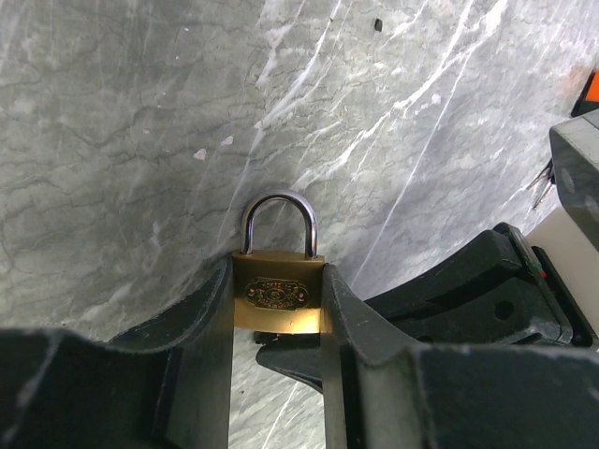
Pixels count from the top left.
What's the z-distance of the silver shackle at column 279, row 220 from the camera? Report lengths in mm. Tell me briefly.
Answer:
I'd estimate 160 mm.
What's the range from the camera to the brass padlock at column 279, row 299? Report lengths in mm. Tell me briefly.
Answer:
It's 101 mm away.
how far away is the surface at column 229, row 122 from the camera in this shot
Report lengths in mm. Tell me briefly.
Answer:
I'd say 125 mm.
